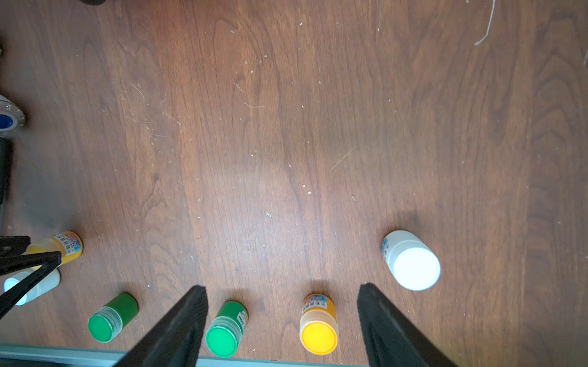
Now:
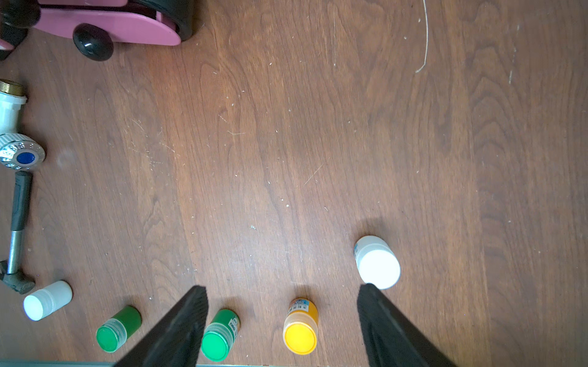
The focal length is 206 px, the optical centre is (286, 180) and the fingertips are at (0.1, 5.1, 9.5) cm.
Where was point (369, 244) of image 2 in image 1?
[404, 240]
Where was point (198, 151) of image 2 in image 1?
[209, 125]
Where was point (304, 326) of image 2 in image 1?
[325, 325]
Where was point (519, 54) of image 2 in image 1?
out of view
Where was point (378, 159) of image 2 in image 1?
[419, 145]
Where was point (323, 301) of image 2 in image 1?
[341, 297]
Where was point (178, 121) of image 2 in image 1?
[186, 88]
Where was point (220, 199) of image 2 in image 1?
[232, 181]
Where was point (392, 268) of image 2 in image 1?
[431, 268]
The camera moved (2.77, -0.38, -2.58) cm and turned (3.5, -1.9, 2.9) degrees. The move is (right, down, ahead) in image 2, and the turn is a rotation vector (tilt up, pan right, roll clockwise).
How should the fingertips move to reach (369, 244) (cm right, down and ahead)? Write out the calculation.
In image 1: (404, 240)
Lens distortion: small
Corrected for the turn = (404, 240) rotated by (-3.5, 1.9, -2.9) degrees = (419, 249)
Parallax in x = 419 − 369 = 50 px
Pixels from centre = 419 − 286 = 133 px
Depth = (focal length × move right − pixels from centre × move ahead) / parallax = (206 × 2.77 − 133 × (-2.58)) / 50 = (570.62 − (-343.14)) / 50 = 913.76 / 50 = 18.3 cm
Right of the camera ≈ 7.5 cm
Down from the camera ≈ 5.3 cm
Offset = (right, down, depth) − fingertips = (7.5, 5.3, 18.3) − (0.1, 5.1, 9.5) = (7.4, 0.2, 8.8) cm
Between the fingers? no
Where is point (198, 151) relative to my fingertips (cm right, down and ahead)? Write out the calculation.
In image 1: (209, 125)
Lens distortion: small
Corrected for the turn = (209, 125) rotated by (-3.5, 1.9, -2.9) degrees = (215, 143)
Parallax in x = 215 − 198 = 17 px
Pixels from centre = 215 − 286 = -71 px
Depth = (focal length × move right − pixels from centre × move ahead) / parallax = (206 × 2.77 − (-71) × (-2.58)) / 17 = (570.62 − 183.18) / 17 = 387.44 / 17 = 22.8 cm
Right of the camera ≈ -9.6 cm
Down from the camera ≈ -3.0 cm
Offset = (right, down, depth) − fingertips = (-9.6, -3.0, 22.8) − (0.1, 5.1, 9.5) = (-9.7, -8.1, 13.3) cm
Between the fingers? no
